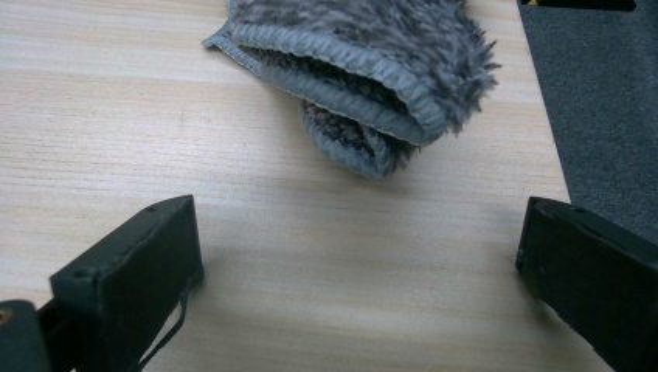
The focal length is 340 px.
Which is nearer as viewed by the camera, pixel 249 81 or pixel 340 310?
pixel 340 310

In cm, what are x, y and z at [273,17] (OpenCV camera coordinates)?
(-1.2, -3.8, 7.5)

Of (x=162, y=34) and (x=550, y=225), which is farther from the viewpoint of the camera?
(x=162, y=34)

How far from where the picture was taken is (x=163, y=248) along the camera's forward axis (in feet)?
0.227

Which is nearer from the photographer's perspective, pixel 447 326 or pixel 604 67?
pixel 447 326

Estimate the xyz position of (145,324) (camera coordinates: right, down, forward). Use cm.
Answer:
(-3.5, 2.6, 6.4)

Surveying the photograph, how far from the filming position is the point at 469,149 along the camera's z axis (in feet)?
0.386

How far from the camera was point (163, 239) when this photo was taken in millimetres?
70

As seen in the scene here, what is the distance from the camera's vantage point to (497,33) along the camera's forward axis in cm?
14.5

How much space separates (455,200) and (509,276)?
0.089 feet

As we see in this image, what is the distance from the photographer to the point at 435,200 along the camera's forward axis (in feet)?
0.356

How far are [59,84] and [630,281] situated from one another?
0.598 feet

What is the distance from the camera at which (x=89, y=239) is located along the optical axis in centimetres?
10.1

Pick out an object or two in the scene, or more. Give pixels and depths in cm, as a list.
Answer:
- grey fuzzy cloth (365,70): 6.5 cm

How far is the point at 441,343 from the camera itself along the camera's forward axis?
90 mm

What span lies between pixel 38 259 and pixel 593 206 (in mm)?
984

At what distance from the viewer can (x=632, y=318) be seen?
61mm
